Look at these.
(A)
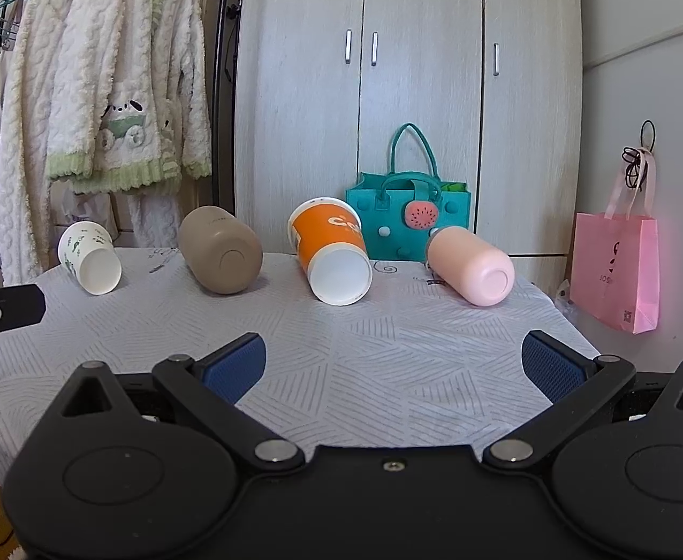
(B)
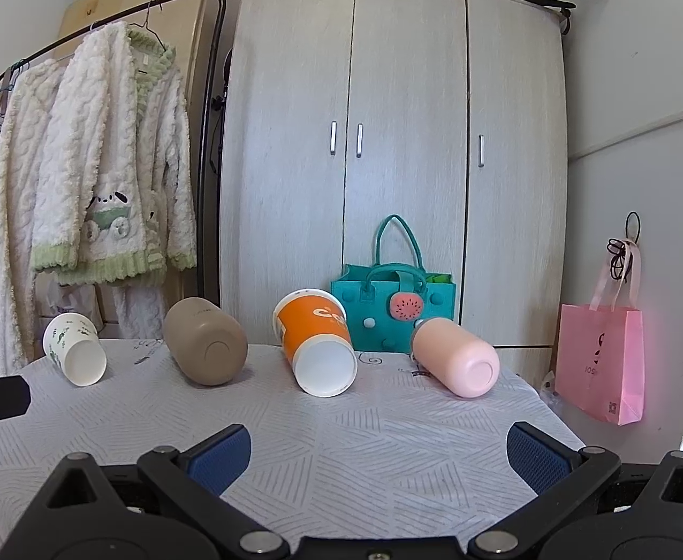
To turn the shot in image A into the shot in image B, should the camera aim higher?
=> yes
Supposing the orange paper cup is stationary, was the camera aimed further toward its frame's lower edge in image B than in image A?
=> no
